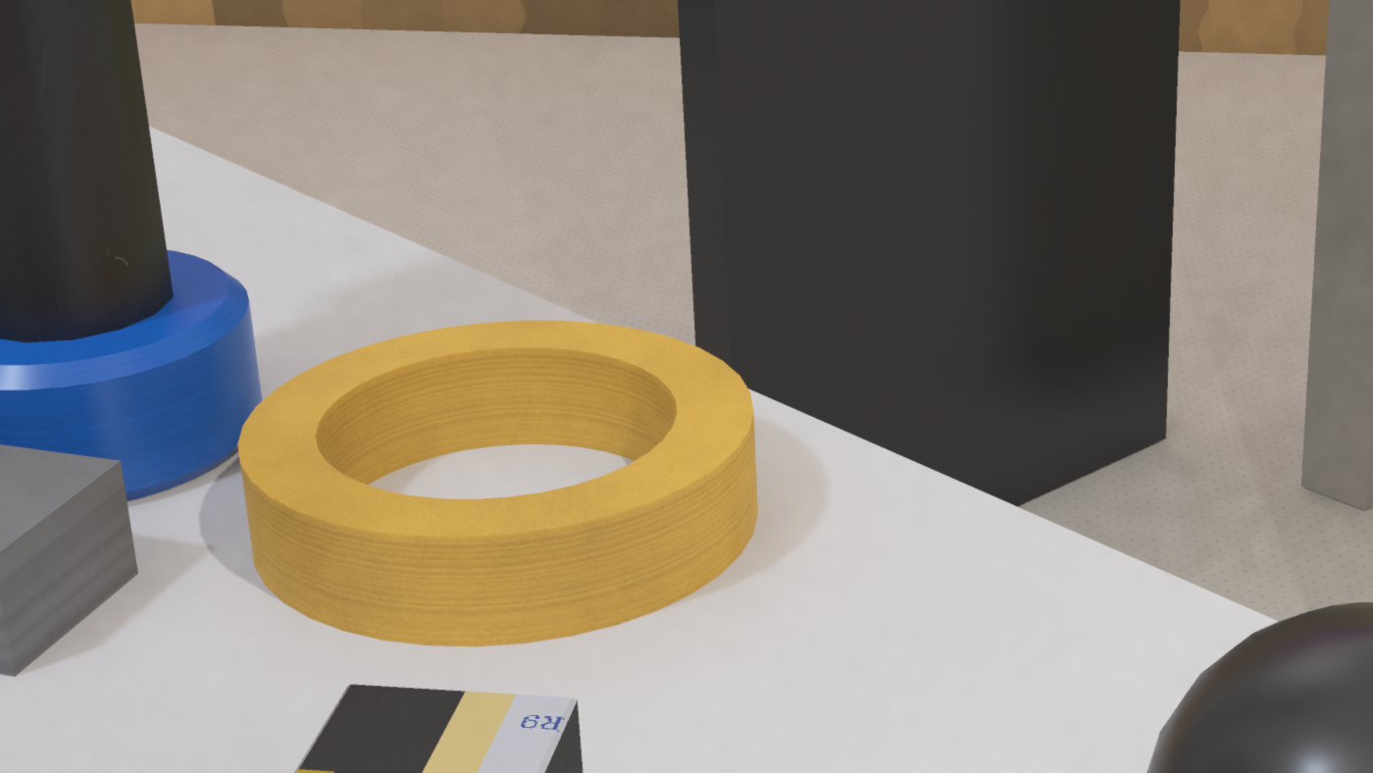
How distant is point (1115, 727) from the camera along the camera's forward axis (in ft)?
1.446

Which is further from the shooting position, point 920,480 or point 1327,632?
point 920,480

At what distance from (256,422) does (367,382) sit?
2.9 centimetres

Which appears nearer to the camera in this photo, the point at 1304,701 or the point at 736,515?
the point at 1304,701

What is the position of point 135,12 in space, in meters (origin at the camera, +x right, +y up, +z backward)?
(-0.963, 0.655, -4.307)

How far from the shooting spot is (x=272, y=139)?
366.4 cm

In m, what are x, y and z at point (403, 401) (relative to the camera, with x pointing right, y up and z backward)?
(-0.063, -0.003, -0.549)

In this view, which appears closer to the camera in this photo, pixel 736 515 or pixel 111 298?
pixel 736 515

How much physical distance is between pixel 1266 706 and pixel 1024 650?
0.136 meters

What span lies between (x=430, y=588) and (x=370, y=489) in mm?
28

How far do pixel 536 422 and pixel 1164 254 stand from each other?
1.988m

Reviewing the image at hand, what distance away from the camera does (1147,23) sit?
235.6 centimetres

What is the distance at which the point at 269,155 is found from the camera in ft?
11.796

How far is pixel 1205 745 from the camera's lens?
0.336m

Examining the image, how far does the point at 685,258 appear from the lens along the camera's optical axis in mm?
3126

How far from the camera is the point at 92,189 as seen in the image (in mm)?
531

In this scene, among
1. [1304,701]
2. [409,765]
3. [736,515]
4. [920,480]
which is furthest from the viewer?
[920,480]

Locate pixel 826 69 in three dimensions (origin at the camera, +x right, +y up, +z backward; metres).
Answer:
(0.119, 0.271, -2.103)

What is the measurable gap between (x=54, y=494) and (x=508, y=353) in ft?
0.363

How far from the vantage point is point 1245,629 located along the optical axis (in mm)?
470

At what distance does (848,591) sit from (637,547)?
0.146ft

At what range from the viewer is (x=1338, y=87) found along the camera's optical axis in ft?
7.453

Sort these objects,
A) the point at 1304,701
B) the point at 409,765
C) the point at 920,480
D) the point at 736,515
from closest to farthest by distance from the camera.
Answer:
the point at 1304,701
the point at 409,765
the point at 736,515
the point at 920,480
